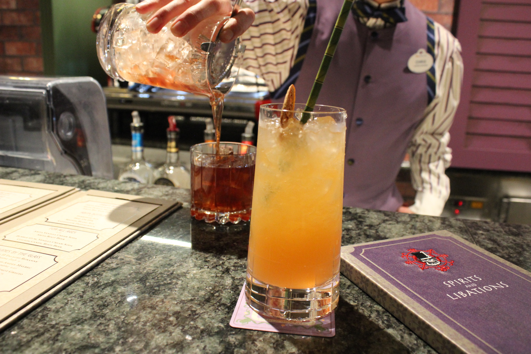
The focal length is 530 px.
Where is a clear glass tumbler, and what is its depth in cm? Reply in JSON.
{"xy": [296, 215], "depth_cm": 44.1}
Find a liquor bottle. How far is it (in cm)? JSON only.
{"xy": [137, 156], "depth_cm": 93.8}
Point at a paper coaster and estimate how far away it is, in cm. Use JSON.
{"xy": [279, 325], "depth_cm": 43.8}
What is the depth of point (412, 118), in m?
1.08
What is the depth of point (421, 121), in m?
1.11
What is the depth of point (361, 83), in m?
1.08
